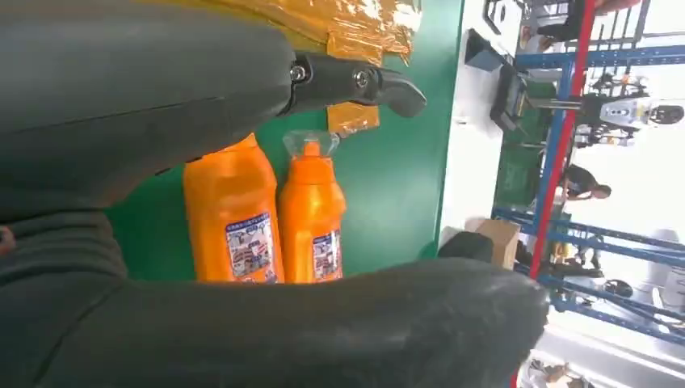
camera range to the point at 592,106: 3.37 m
